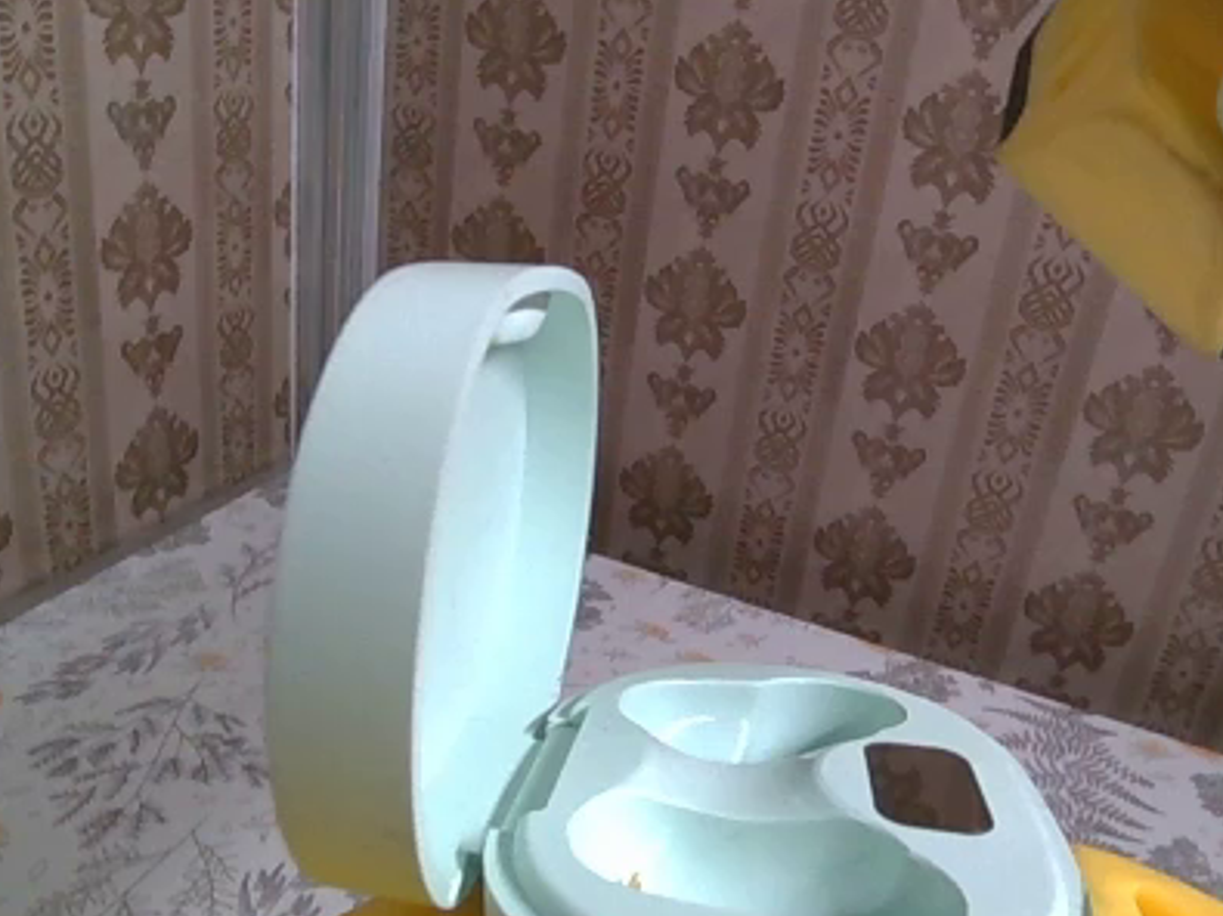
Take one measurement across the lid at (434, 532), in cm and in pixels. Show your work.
Actual size ≈ 3.7 cm
Edges: (383, 894), (473, 263)
Size in the image = √((473 − 383)² + (894 − 263)²) = 637 px
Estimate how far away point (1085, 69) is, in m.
0.120
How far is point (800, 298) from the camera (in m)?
0.737
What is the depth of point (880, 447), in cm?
75.4
